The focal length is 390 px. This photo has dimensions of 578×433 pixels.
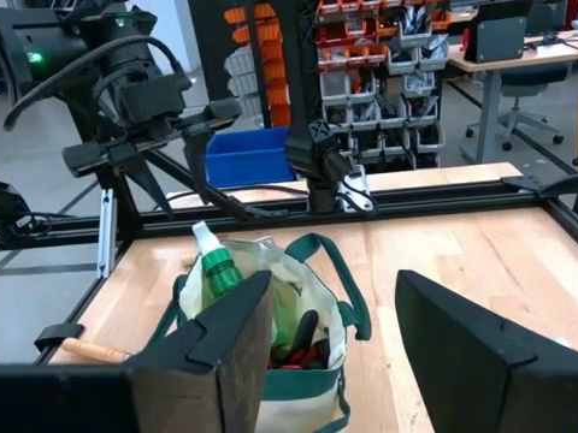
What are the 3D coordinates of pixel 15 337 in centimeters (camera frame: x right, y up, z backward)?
(-126.5, -55.9, -179.1)

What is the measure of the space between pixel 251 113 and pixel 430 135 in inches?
49.27

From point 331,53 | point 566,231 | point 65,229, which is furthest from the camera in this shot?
point 331,53

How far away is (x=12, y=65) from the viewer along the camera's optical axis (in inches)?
13.15

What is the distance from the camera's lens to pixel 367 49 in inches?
82.12

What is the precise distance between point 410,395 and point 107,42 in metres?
0.461

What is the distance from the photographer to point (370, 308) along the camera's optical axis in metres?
0.498

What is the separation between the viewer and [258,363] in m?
0.086

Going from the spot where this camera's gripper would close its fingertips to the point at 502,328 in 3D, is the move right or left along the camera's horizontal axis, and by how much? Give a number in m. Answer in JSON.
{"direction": "right", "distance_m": 0.026}

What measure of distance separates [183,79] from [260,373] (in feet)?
1.053

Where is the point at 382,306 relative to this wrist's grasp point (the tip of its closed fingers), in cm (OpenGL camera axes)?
(10.8, -9.6, -38.8)

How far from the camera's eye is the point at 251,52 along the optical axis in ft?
8.429

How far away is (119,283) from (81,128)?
0.253 meters

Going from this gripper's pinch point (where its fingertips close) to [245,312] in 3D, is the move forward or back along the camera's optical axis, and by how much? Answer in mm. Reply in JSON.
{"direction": "back", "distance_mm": 31}

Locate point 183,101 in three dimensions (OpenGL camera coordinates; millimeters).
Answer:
(-96, 105, -358)

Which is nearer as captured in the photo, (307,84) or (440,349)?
(440,349)

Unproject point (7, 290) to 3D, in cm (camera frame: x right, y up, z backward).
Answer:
(-154.0, -40.6, -212.8)

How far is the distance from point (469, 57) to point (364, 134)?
66.9cm

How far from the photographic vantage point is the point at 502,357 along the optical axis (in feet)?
0.195

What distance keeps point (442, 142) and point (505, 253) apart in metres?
1.871

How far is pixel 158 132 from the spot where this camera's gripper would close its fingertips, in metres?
0.328

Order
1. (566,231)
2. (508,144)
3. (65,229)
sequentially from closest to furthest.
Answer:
(566,231) < (65,229) < (508,144)

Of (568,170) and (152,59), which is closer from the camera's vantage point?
(152,59)

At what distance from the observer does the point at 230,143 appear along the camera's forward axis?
100.83 inches

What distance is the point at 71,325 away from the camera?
1.749 feet

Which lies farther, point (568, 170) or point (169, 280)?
point (568, 170)

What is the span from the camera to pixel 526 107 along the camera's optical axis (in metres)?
3.555
